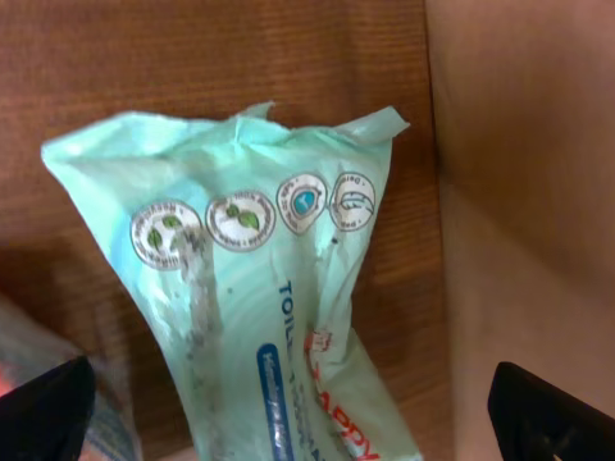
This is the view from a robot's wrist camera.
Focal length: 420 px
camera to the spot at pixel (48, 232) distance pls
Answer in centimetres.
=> 11.1 cm
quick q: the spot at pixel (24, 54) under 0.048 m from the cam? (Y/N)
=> N
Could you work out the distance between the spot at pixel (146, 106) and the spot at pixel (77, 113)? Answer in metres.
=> 0.018 m
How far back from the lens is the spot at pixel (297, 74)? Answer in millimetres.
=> 139 mm
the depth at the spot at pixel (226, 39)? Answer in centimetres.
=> 12.5 cm
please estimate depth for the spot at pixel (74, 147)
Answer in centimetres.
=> 10.7 cm
